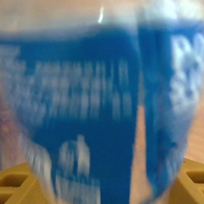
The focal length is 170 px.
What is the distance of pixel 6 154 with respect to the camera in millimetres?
201

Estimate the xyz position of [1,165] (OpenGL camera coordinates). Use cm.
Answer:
(-12.3, -7.7, -20.2)

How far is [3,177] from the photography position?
0.07 m

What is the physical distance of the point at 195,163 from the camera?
0.08m

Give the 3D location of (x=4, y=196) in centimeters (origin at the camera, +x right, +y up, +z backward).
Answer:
(-3.5, -3.4, -5.9)

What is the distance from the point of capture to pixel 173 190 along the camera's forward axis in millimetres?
70

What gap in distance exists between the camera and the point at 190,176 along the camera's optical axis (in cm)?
7.0

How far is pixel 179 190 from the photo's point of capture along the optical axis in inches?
2.55

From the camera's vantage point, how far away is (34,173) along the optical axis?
71mm

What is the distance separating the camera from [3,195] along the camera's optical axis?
59 millimetres

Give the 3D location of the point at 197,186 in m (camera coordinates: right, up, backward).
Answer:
(0.035, -0.030, -0.059)

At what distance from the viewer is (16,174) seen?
0.237ft
